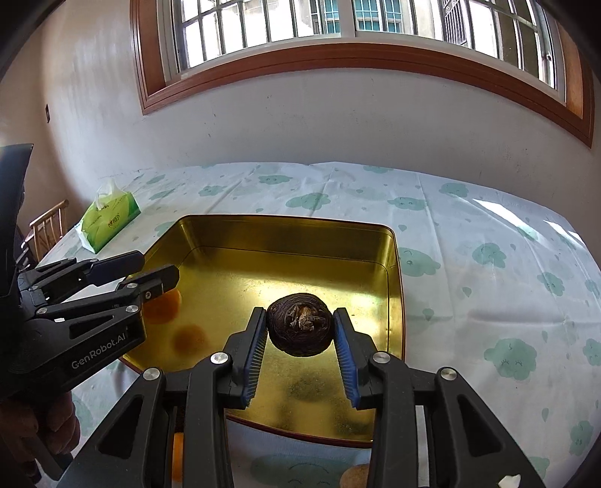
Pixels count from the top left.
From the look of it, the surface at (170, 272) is 150 mm from the camera.
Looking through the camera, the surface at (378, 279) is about 214 mm away.
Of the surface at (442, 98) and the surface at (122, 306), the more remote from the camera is the surface at (442, 98).
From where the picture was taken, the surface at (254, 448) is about 111 mm away.
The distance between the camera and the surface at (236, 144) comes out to 622 mm.
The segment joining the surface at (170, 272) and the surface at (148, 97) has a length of 865 mm.
